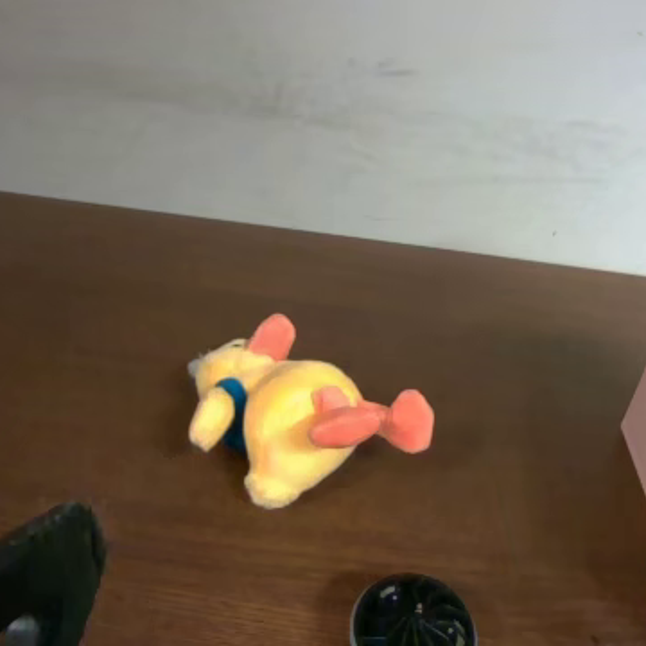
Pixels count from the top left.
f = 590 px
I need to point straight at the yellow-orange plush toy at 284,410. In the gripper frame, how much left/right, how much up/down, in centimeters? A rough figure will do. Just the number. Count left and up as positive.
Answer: [5, -10]
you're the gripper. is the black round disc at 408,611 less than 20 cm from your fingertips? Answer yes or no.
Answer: Yes.
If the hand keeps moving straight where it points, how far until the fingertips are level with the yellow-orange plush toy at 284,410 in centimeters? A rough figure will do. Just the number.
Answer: 18
